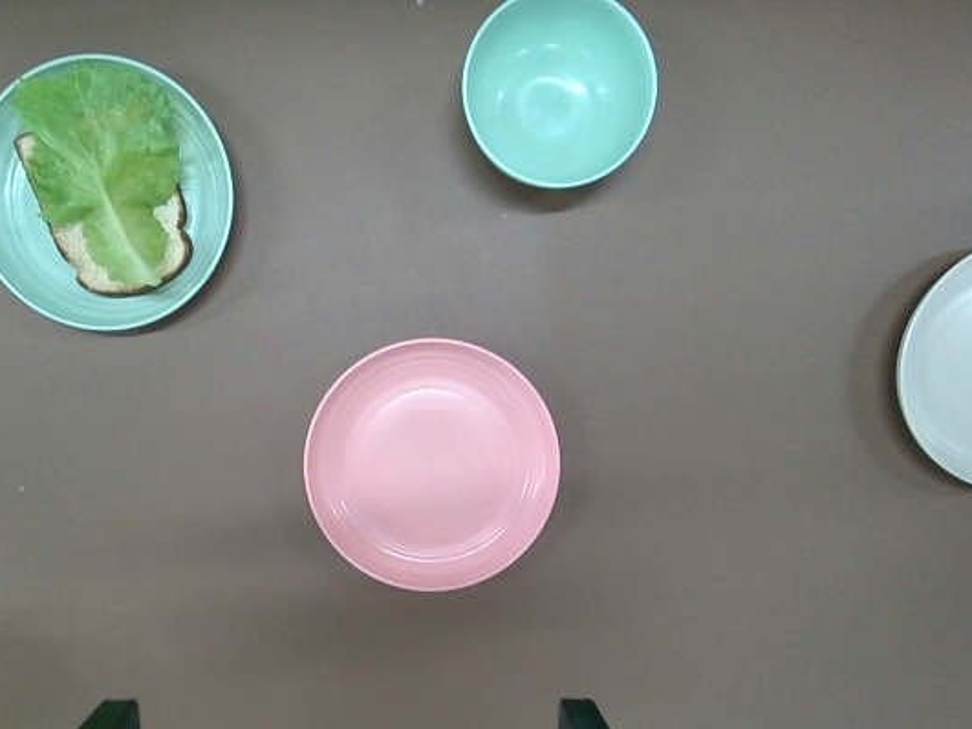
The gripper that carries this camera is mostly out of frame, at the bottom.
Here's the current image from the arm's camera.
The hand-frame displacement from the fingertips to the pink plate located at 432,453 is 3.9 centimeters right, 2.2 centimeters up and 41.0 centimeters forward.
